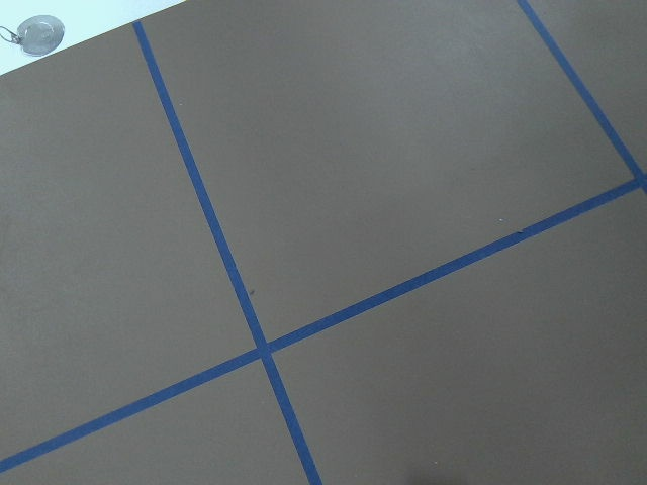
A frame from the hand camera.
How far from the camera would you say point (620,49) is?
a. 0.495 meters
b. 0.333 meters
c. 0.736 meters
a
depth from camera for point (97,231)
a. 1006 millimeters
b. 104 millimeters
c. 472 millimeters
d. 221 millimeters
c
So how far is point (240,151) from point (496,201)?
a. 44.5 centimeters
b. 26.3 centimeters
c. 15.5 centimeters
b
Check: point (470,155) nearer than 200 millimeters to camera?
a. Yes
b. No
b
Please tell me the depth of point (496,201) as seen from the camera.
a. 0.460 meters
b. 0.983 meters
a
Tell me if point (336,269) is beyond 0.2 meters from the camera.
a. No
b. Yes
b
